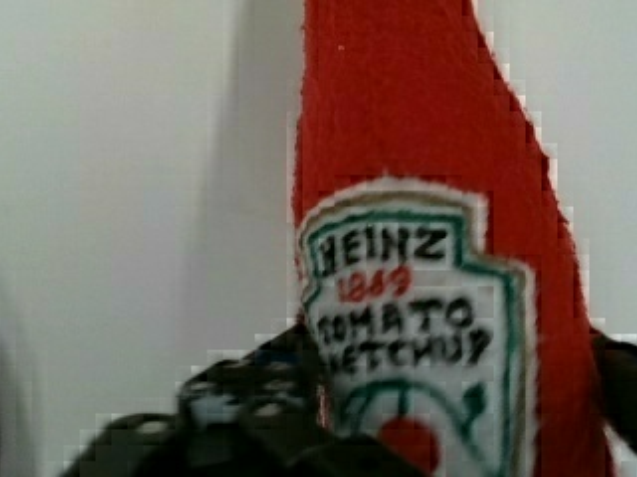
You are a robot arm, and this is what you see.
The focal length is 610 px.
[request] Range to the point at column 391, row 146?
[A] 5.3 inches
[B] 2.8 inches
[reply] [A]
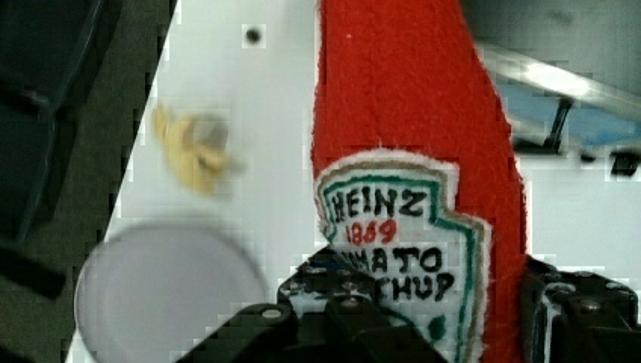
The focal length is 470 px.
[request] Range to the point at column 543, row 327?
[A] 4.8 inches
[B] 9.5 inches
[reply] [A]
